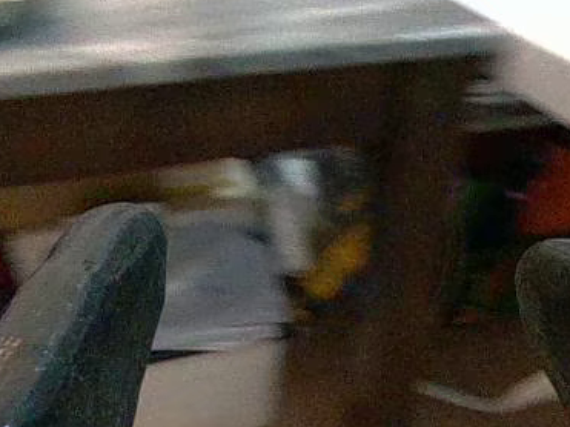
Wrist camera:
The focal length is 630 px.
Prompt: How far from the camera would you say the point at [280, 358] is?
Response: Estimated at 91 centimetres.

Prompt: Which is nearer to us in this shot, the point at [414, 125] or the point at [131, 297]?
Response: The point at [131, 297] sits closer.

Prompt: What is the true 3D distance from the point at [109, 221] to the point at [261, 185]?
Response: Estimated: 97 centimetres.

